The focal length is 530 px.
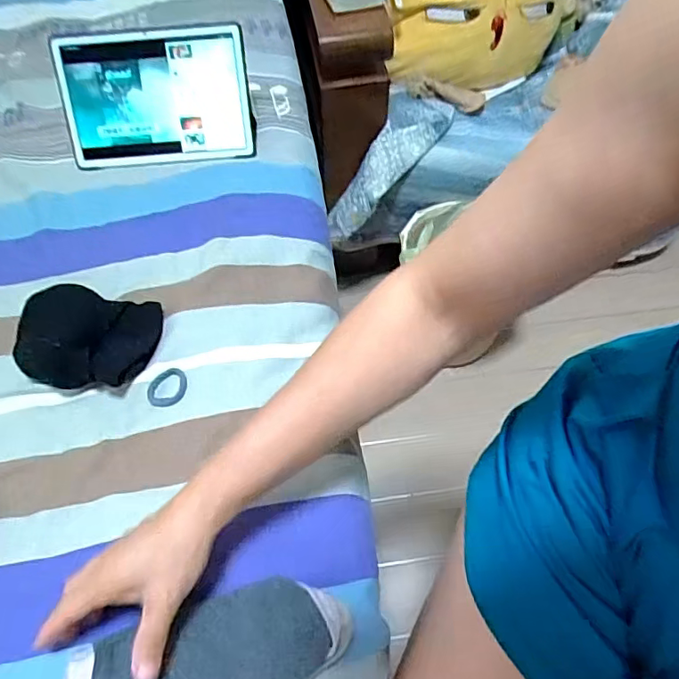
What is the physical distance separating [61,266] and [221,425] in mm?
339

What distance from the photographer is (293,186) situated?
2.313ft

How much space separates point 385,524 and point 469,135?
0.754 metres

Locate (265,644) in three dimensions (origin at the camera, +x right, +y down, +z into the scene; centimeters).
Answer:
(-5.5, 22.6, 39.0)

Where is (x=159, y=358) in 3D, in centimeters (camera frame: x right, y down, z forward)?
(-18.2, 1.9, 53.5)

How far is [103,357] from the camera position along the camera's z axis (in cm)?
51.6

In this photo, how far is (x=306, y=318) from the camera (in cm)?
58.3

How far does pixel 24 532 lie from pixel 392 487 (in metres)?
0.680

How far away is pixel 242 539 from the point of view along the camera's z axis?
0.427 m

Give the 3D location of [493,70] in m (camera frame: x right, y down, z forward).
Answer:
(0.323, -0.564, 1.106)

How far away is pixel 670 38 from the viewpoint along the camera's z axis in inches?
7.30

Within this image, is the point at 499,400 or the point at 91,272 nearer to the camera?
the point at 91,272

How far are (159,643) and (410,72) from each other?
107.4 cm

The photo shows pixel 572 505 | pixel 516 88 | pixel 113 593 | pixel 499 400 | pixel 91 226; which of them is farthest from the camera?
pixel 516 88

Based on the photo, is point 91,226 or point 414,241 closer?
point 91,226

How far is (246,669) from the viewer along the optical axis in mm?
379

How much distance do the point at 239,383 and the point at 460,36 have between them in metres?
0.903

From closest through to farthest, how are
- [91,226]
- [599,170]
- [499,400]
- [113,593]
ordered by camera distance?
[599,170]
[113,593]
[91,226]
[499,400]

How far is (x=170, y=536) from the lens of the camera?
344 mm

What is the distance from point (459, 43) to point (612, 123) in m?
0.993

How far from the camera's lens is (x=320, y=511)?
1.519ft

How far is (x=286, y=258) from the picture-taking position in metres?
0.626
